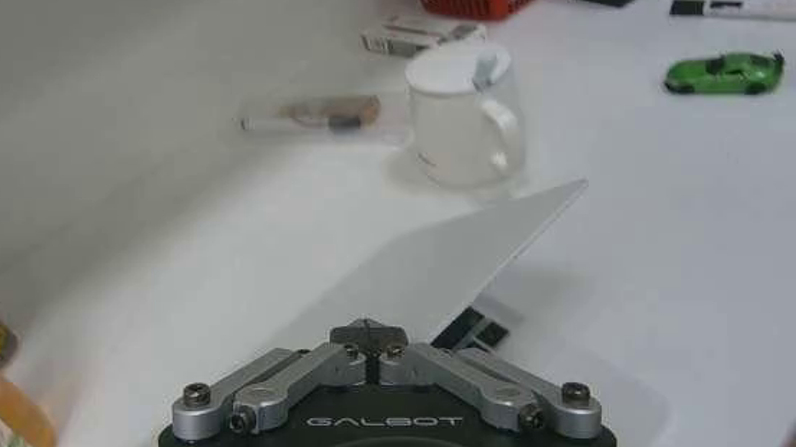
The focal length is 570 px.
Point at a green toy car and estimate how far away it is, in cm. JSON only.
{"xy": [724, 72], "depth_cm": 47.4}
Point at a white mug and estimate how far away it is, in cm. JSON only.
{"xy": [464, 115], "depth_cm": 43.0}
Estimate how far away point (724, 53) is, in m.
0.525
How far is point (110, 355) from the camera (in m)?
0.443
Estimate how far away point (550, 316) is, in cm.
36.7
